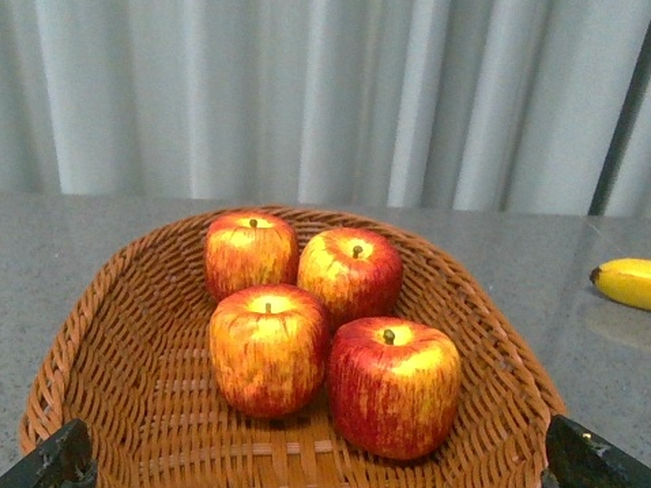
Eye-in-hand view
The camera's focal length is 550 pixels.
Q1. sideways offset the apples at column 390, row 386 vs gripper
I need it in centimeters. Roughly is fine. Digits only. Use signs: + is right.
A1. 5

Q2. What is the projected distance from the fingertips to the apples at column 390, row 386 along the approach direction, in centimeters? Roughly is fine. Digits only.
A2. 12

